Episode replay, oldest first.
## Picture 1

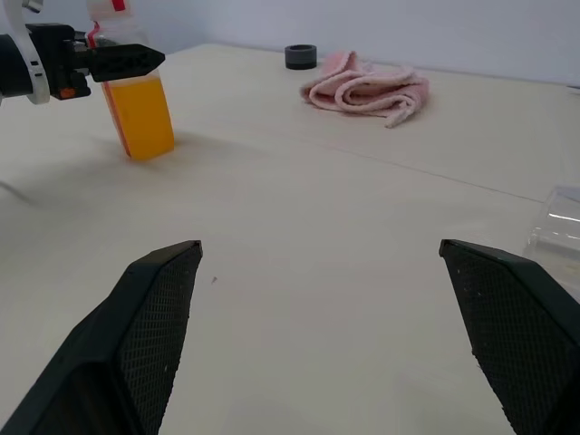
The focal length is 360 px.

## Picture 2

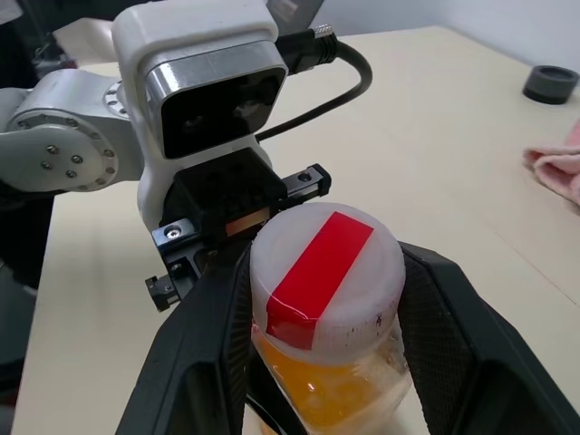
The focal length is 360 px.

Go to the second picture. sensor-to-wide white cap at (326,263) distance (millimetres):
86
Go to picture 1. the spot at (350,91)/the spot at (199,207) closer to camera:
spot at (199,207)
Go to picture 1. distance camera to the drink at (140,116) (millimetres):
398
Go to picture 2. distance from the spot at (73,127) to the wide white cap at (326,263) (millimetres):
171
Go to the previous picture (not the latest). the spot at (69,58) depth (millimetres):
324
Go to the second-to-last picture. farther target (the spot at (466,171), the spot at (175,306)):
spot at (466,171)
